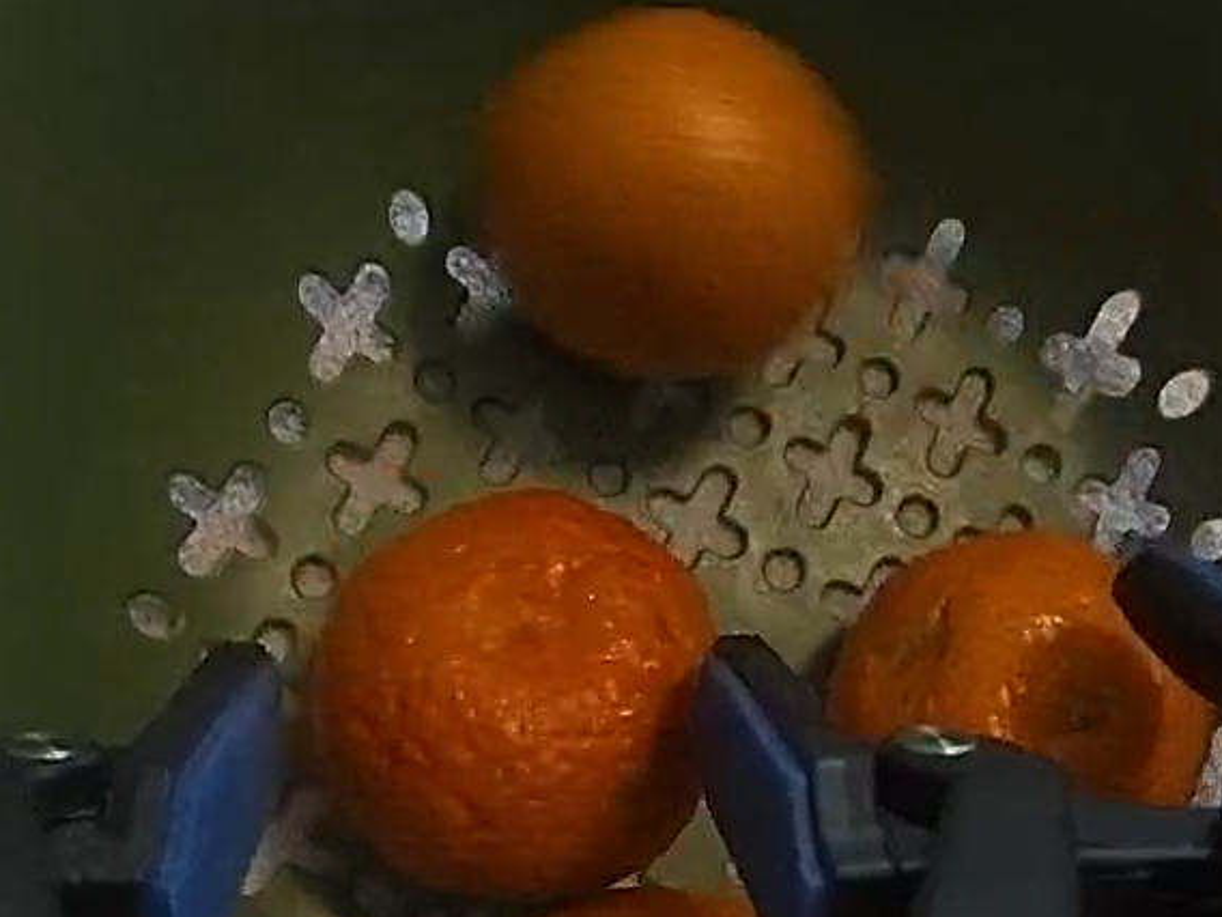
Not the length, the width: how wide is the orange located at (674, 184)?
about 46 millimeters
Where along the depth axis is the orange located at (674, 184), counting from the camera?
about 176 millimeters
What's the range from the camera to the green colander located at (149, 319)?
about 181 millimeters
